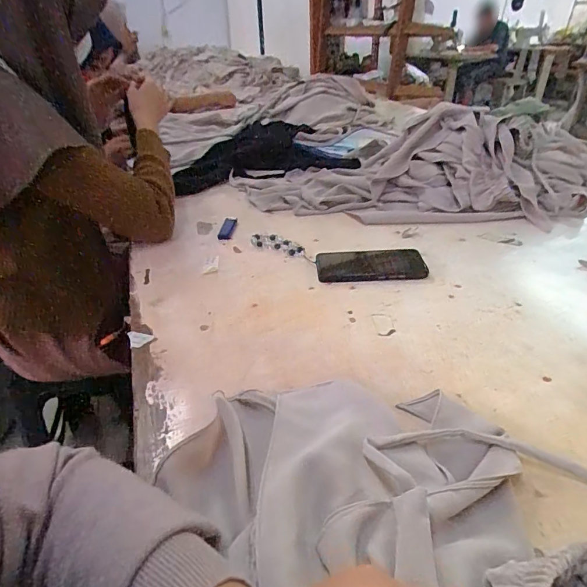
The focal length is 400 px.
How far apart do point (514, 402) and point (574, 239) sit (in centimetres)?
45.0

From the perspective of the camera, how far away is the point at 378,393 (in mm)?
413

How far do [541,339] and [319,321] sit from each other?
0.267 metres

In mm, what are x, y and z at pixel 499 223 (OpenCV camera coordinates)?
(373, -126, 731)

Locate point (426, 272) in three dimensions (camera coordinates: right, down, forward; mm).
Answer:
(198, -32, 601)

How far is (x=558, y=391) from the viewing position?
1.351 feet

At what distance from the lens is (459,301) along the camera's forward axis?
0.548m

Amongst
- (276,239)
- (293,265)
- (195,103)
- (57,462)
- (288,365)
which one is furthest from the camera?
(195,103)

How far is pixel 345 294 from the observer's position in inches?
22.57

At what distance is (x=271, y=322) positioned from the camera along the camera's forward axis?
0.531 metres

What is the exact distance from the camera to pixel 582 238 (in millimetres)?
698

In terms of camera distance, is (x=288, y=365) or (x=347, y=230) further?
(x=347, y=230)

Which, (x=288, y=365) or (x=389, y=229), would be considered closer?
(x=288, y=365)

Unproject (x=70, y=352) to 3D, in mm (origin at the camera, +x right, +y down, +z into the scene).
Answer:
(-423, 112, 767)

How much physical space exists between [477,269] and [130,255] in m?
0.559

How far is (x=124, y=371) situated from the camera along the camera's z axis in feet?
2.642

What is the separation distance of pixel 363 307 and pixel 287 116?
41.59 inches

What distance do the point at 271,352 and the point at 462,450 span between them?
228 mm

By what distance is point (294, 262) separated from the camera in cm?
65.5

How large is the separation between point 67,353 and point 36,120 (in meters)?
0.409

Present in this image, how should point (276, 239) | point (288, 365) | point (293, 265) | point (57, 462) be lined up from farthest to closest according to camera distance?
point (276, 239) > point (293, 265) > point (288, 365) > point (57, 462)

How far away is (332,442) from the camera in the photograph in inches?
13.22

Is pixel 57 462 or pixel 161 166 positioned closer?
pixel 57 462
